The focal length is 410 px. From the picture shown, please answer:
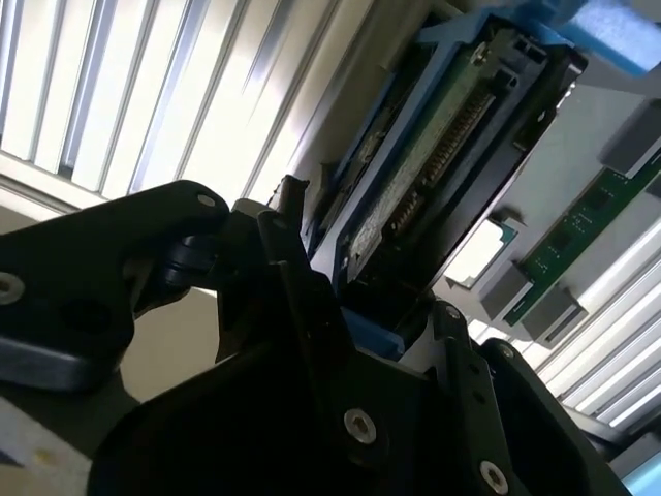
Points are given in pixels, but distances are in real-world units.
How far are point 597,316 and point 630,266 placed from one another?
4.4 centimetres

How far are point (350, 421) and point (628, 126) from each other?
242 millimetres

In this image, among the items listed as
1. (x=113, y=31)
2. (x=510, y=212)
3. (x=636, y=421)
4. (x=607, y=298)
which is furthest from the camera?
(x=636, y=421)

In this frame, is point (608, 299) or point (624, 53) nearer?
point (624, 53)

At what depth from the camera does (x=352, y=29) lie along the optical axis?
0.676 feet

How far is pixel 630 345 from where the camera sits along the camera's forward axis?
0.31 m

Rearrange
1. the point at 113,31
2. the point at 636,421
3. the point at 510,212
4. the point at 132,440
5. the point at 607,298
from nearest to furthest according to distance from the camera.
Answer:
the point at 132,440 < the point at 113,31 < the point at 510,212 < the point at 607,298 < the point at 636,421

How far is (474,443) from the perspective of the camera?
69mm

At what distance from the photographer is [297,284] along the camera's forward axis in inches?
3.47

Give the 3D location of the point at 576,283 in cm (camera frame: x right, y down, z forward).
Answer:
(16.7, 2.2, 27.5)

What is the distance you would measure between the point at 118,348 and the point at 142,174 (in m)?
0.21

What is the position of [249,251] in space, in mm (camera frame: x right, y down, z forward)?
(-20, 0, 101)

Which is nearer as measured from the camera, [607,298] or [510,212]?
[510,212]

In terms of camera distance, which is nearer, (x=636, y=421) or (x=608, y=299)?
(x=608, y=299)

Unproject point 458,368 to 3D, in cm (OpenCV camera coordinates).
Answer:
(2.7, 2.5, 8.7)

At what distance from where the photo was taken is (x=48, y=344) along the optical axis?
0.06m

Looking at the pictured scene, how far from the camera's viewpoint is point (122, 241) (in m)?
0.08

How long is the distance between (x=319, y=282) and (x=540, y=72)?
0.06 meters

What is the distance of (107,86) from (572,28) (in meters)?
0.23

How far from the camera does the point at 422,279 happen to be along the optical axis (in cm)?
9.7

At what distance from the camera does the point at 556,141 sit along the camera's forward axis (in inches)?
8.85

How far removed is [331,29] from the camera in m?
0.21

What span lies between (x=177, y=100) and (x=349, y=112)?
3.75 inches
